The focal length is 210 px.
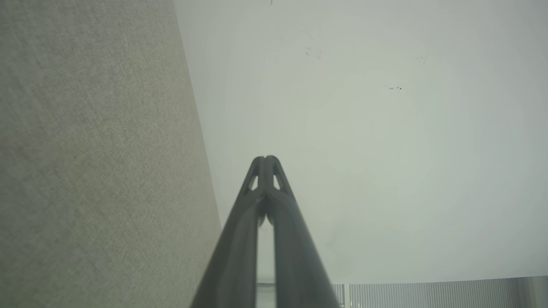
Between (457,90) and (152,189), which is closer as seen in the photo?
(152,189)

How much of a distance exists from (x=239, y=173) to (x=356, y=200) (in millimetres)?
450

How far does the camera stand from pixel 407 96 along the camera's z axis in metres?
0.572

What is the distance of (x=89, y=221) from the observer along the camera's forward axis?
0.157 metres

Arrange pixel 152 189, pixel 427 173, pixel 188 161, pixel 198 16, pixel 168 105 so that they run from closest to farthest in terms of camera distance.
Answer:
1. pixel 152 189
2. pixel 168 105
3. pixel 188 161
4. pixel 198 16
5. pixel 427 173

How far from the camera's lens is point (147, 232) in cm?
23.0

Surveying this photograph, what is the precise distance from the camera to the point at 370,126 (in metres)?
0.630

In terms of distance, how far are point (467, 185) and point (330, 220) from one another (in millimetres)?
501

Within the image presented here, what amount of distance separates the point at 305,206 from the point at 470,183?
0.588m

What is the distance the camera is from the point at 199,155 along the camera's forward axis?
404 millimetres

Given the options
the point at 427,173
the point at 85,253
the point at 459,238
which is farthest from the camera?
the point at 459,238

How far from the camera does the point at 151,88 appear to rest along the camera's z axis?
0.242m

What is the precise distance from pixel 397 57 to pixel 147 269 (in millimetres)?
656

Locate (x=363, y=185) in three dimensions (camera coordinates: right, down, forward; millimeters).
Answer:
(332, 132, 748)

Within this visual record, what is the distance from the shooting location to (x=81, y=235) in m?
0.150

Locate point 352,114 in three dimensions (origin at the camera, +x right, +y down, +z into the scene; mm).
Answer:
(238, -100, 613)

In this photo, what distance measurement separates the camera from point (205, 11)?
0.480 m

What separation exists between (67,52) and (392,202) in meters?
0.920

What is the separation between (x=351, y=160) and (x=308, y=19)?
44.4cm

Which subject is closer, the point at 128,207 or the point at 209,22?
the point at 128,207

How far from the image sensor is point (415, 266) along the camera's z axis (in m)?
0.937

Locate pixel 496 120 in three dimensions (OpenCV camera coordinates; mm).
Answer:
(670, -83, 583)

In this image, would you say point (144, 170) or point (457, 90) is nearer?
point (144, 170)
